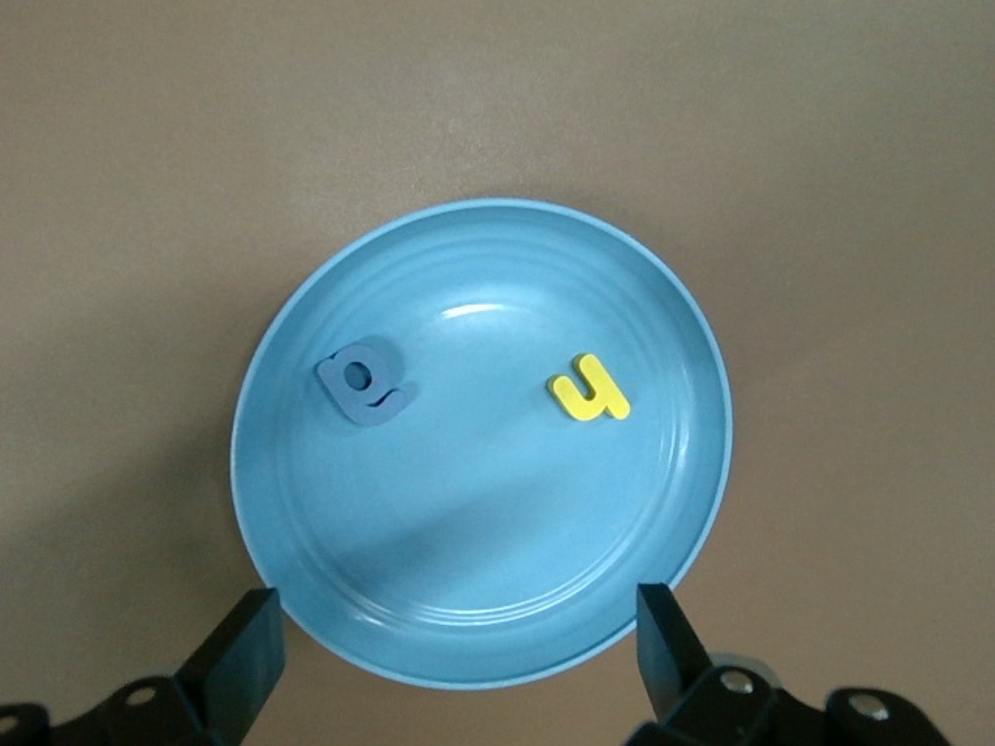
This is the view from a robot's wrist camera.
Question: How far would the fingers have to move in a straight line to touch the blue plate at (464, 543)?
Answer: 3.6 in

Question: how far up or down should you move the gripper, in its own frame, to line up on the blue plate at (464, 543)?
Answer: 0.8 in down

